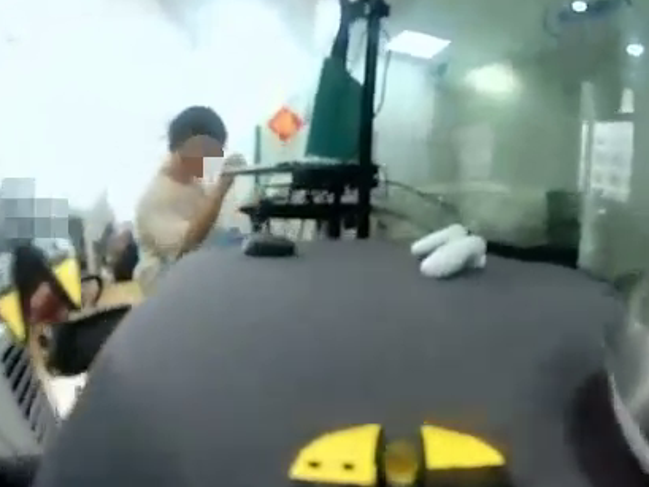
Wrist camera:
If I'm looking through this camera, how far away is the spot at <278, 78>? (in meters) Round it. 3.56m
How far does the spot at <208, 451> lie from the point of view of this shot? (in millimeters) 152mm
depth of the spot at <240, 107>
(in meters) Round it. 3.72m
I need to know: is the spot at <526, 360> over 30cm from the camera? no
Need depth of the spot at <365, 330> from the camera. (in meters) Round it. 0.30m
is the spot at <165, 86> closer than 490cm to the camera yes
